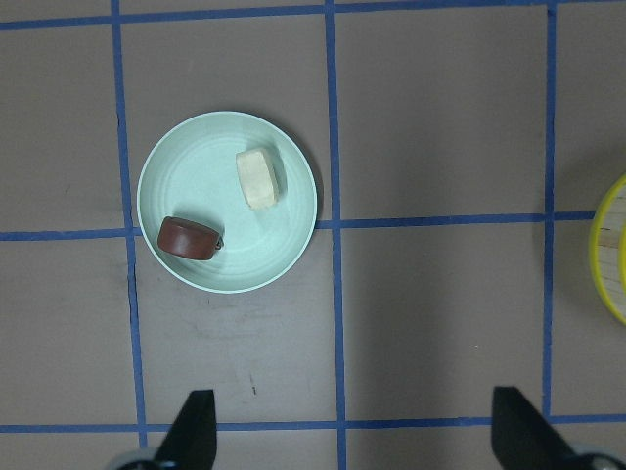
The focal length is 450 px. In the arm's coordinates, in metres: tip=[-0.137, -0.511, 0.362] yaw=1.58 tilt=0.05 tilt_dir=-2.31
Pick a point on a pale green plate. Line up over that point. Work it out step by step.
Pale green plate: pixel (201, 162)
Spot straight below the gripper: (338, 263)
Gap right in the image: about -0.157 m
Gap up in the image: about 0.118 m
Image right, in the arm's axes = (cos(yaw), sin(yaw)) = (cos(1.58), sin(1.58)) = (-0.009, 1.000)
Image up, in the arm's axes = (-sin(yaw), cos(yaw)) = (-1.000, -0.009)
Move = gap right * image right + gap up * image up = -0.157 * (-0.009, 1.000) + 0.118 * (-1.000, -0.009) = (-0.117, -0.158) m
New position = tip + move = (-0.137, -0.511) + (-0.117, -0.158) = (-0.254, -0.669) m
Length of the move = sqrt((-0.117)^2 + (-0.158)^2) = 0.197 m
Already lined up (within 0.02 m)? 0.197 >= 0.02, so no
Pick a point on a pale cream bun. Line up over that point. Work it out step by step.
Pale cream bun: pixel (259, 178)
Spot straight below the gripper: (338, 263)
Gap right in the image: about -0.082 m
Gap up in the image: about 0.097 m
Image right, in the arm's axes = (cos(yaw), sin(yaw)) = (cos(1.58), sin(1.58)) = (-0.009, 1.000)
Image up, in the arm's axes = (-sin(yaw), cos(yaw)) = (-1.000, -0.009)
Move = gap right * image right + gap up * image up = -0.082 * (-0.009, 1.000) + 0.097 * (-1.000, -0.009) = (-0.096, -0.083) m
New position = tip + move = (-0.137, -0.511) + (-0.096, -0.083) = (-0.233, -0.594) m
Length of the move = sqrt((-0.096)^2 + (-0.083)^2) = 0.127 m
Already lined up (within 0.02 m)? 0.127 >= 0.02, so no
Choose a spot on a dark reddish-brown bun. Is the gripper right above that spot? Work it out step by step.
Dark reddish-brown bun: pixel (188, 238)
Spot straight below the gripper: (338, 263)
Gap right in the image: about -0.161 m
Gap up in the image: about 0.034 m
Image right, in the arm's axes = (cos(yaw), sin(yaw)) = (cos(1.58), sin(1.58)) = (-0.009, 1.000)
Image up, in the arm's axes = (-sin(yaw), cos(yaw)) = (-1.000, -0.009)
Move = gap right * image right + gap up * image up = -0.161 * (-0.009, 1.000) + 0.034 * (-1.000, -0.009) = (-0.033, -0.161) m
New position = tip + move = (-0.137, -0.511) + (-0.033, -0.161) = (-0.170, -0.672) m
Length of the move = sqrt((-0.033)^2 + (-0.161)^2) = 0.164 m
Lined up (within 0.02 m)? 0.164 >= 0.02, so no
